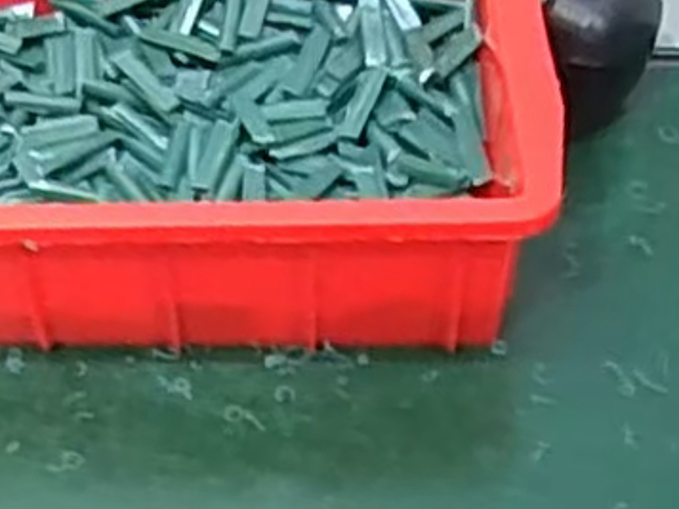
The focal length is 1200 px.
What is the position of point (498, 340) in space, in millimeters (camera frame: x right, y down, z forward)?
(54, 29, 426)

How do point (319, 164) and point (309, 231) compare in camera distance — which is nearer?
point (309, 231)

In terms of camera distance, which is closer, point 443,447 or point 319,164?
point 443,447

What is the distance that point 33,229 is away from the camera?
0.369 m

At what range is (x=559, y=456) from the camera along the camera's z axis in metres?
0.393

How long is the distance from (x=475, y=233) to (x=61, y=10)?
0.220 metres

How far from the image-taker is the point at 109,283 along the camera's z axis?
1.294ft

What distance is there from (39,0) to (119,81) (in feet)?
0.192

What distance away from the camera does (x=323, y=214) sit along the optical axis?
0.373 metres

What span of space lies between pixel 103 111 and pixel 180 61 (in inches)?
1.45

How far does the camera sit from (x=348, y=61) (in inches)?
18.69

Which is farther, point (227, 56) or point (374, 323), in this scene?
point (227, 56)

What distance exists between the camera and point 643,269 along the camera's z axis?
44.9 centimetres

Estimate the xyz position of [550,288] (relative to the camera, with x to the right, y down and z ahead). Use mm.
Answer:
(73, 12, 442)

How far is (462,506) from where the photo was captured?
380mm

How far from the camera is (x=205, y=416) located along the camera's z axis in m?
0.404

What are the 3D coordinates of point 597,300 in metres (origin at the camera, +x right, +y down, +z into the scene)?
(0.089, 0.016, 0.439)

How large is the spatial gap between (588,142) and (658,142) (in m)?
0.027

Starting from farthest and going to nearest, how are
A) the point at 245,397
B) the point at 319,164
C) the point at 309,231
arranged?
the point at 319,164 > the point at 245,397 > the point at 309,231

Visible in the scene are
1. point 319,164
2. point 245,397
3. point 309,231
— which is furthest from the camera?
point 319,164

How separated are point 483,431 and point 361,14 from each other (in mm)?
180

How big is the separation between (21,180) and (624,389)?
0.759 ft

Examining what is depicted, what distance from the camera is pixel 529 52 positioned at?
421mm
